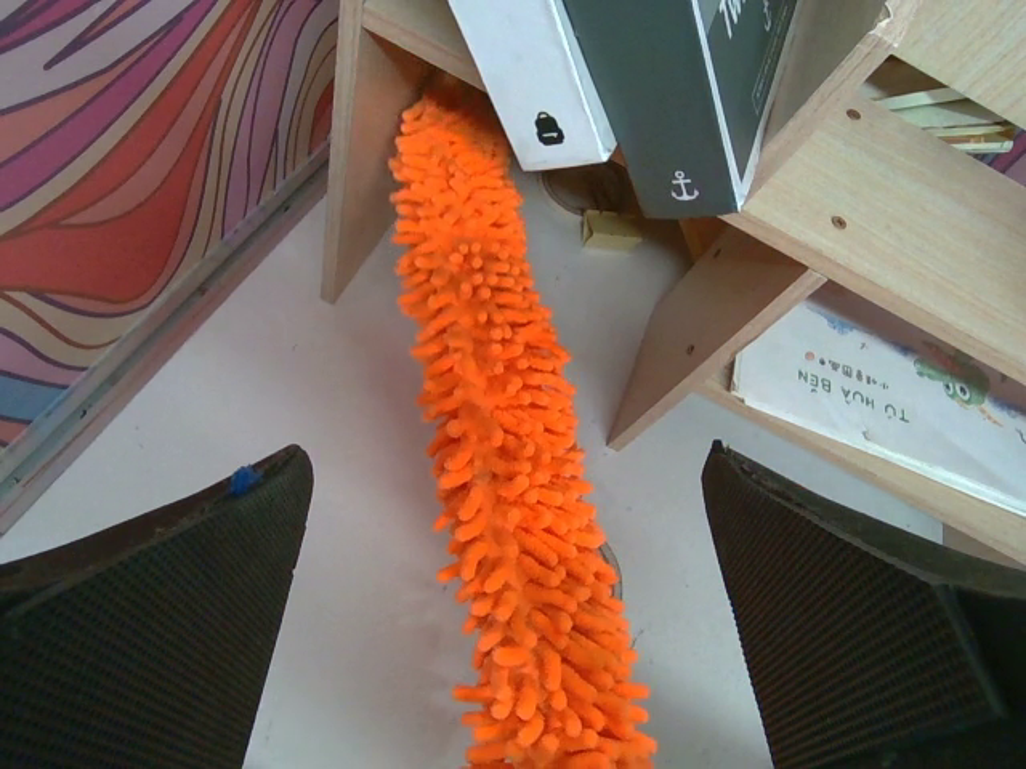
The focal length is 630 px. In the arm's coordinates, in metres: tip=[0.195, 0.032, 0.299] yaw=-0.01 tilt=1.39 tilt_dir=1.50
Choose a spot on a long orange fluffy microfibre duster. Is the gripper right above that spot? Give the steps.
Long orange fluffy microfibre duster: pixel (553, 696)
Going straight down, the gripper lands at: (374, 625)
Offset right in the image ≈ 0.063 m
Offset up in the image ≈ -0.044 m
Image right, in the arm's axes = (cos(yaw), sin(yaw)) = (cos(-0.01), sin(-0.01)) = (1.000, -0.010)
Image up, in the arm's axes = (-sin(yaw), cos(yaw)) = (0.010, 1.000)
Move = offset right × image right + offset up × image up = 0.063 × (1.000, -0.010) + (-0.044) × (0.010, 1.000) = (0.063, -0.045) m
Goal = tip + move = (0.195, 0.032) + (0.063, -0.045) = (0.258, -0.013) m
Distance to move = √(0.063² + (-0.045)²) = 0.077 m
Lined up (within 0.02 m)? 0.077 ≥ 0.02, so no
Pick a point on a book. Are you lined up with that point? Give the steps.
Book: pixel (685, 71)
Going straight down, the gripper lands at: (374, 625)
Offset right in the image ≈ 0.056 m
Offset up in the image ≈ 0.136 m
Image right, in the arm's axes = (cos(yaw), sin(yaw)) = (cos(-0.01), sin(-0.01)) = (1.000, -0.010)
Image up, in the arm's axes = (-sin(yaw), cos(yaw)) = (0.010, 1.000)
Move = offset right × image right + offset up × image up = 0.056 × (1.000, -0.010) + 0.136 × (0.010, 1.000) = (0.057, 0.135) m
Goal = tip + move = (0.195, 0.032) + (0.057, 0.135) = (0.252, 0.167) m
Distance to move = √(0.057² + 0.135²) = 0.147 m
Lined up (within 0.02 m)? 0.147 ≥ 0.02, so no
